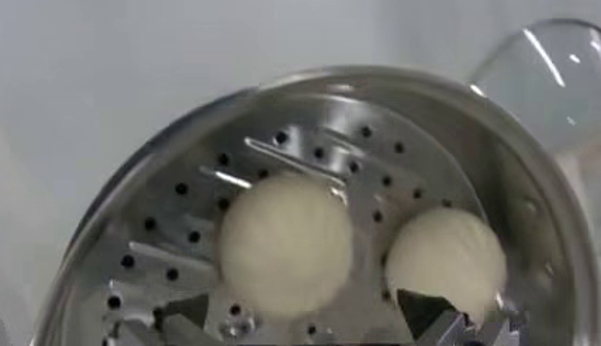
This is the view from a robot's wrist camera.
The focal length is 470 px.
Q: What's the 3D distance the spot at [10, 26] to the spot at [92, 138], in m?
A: About 0.100 m
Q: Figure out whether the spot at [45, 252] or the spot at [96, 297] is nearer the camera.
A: The spot at [96, 297]
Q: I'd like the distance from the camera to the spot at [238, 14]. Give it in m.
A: About 0.403 m
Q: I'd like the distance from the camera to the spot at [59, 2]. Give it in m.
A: About 0.354 m
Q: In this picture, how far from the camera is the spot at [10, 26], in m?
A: About 0.343 m
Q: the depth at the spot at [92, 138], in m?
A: About 0.367 m
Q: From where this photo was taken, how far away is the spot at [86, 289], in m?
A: About 0.229 m
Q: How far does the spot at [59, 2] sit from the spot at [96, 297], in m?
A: About 0.244 m
